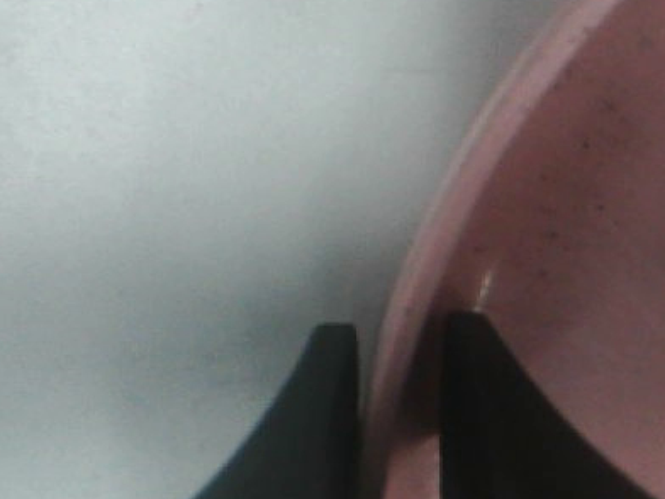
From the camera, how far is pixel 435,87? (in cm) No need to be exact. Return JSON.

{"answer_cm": 11}

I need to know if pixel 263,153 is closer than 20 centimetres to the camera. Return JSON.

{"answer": true}

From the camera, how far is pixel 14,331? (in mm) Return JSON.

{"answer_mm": 120}

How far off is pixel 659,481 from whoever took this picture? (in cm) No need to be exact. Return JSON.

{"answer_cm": 13}

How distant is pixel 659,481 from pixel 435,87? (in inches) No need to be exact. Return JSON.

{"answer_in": 3}

